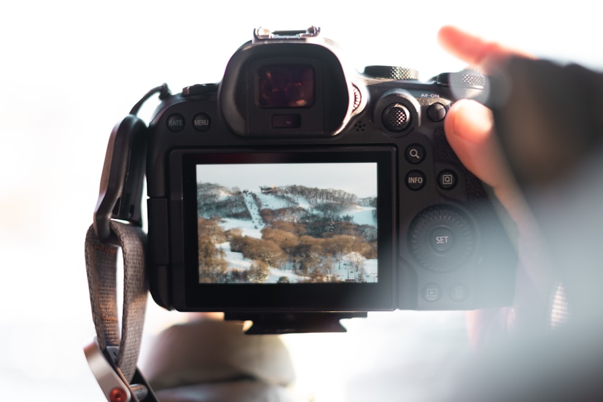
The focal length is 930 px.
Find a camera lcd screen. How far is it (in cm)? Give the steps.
Location: (287, 229)
Edge pixels: (175, 234), (394, 229)
Apparent size = √((394 − 175)² + (234 − 229)²) = 219 px
Real size ≈ 7.6 cm
Depth = focal length × real size ÷ apparent size = 930 × 7.6 ÷ 219 = 32.3 cm
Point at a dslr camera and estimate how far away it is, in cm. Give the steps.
Location: (310, 192)
Edge pixels: (123, 165), (503, 219)
Apparent size = √((503 − 123)² + (219 − 165)²) = 384 px
Real size ≈ 13.3 cm
Depth = focal length × real size ÷ apparent size = 930 × 13.3 ÷ 384 = 32.2 cm
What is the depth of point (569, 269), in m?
0.295
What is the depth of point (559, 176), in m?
0.292
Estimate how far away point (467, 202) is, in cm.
32.5
